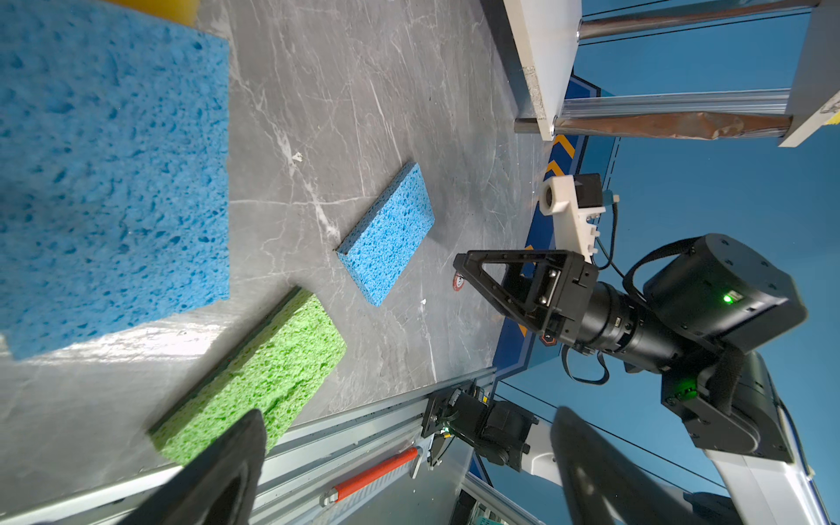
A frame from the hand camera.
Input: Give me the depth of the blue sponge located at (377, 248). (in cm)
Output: 27.3 cm or so.
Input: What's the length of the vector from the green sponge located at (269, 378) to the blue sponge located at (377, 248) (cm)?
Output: Around 12.9 cm, point to point.
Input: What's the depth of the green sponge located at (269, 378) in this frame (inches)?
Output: I'd say 8.0 in.
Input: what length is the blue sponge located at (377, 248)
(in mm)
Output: 123 mm end to end.
